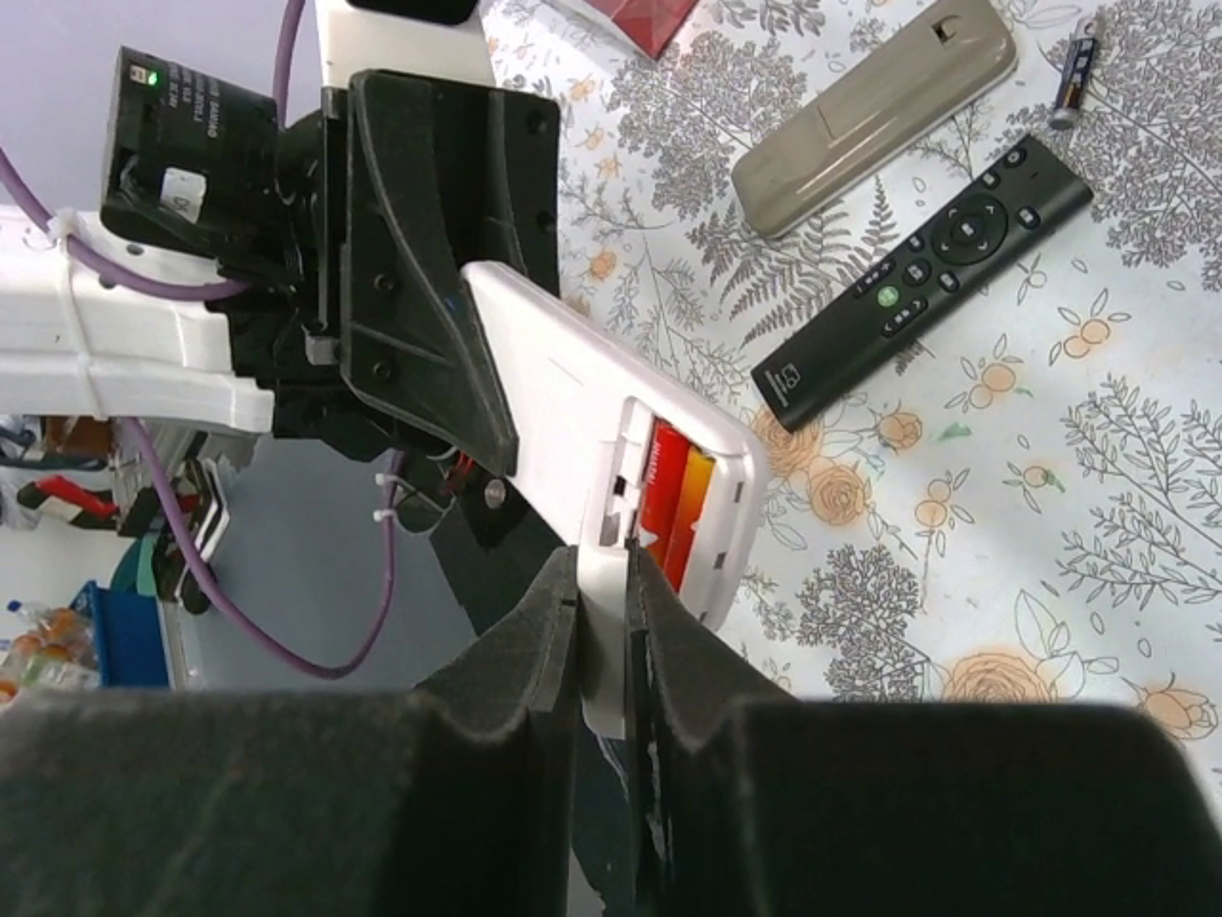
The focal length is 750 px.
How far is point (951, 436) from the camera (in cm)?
31.1
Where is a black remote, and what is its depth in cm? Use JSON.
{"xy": [1028, 191], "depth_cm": 29.2}
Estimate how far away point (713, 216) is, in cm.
41.4
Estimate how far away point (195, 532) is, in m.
0.81
